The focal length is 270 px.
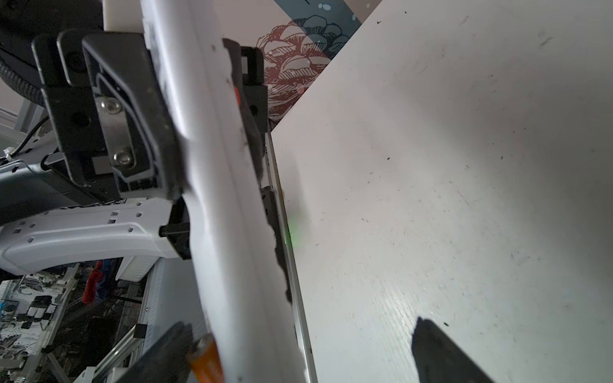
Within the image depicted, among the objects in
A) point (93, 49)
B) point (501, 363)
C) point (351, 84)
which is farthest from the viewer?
point (351, 84)

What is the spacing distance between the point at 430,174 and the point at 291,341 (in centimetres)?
24.2

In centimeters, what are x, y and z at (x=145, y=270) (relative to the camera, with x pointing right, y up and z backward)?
(-47.8, -21.7, -81.1)

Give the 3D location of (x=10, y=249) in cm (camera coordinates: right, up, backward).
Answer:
(-32.5, -5.9, -29.6)

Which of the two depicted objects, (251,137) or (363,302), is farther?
(363,302)

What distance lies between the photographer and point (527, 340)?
7.21 inches

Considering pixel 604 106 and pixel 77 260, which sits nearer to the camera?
pixel 604 106

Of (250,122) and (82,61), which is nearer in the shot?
(250,122)

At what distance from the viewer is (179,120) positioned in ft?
0.223

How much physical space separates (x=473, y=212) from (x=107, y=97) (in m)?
0.260

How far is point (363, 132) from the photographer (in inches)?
14.31

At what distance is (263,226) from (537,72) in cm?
28.5

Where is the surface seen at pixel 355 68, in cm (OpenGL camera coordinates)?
(7.9, 18.5, -42.7)

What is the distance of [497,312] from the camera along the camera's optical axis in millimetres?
199

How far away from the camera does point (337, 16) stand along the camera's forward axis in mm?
512

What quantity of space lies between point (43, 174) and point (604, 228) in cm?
40.0

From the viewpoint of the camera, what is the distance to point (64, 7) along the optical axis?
0.157m

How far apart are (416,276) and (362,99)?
0.797 feet

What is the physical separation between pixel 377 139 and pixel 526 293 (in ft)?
0.679

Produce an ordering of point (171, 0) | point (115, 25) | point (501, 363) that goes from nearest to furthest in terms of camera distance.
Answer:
1. point (171, 0)
2. point (115, 25)
3. point (501, 363)

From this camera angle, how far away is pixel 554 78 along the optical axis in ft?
0.727

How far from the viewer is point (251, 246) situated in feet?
0.231

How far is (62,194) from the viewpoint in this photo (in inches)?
8.98
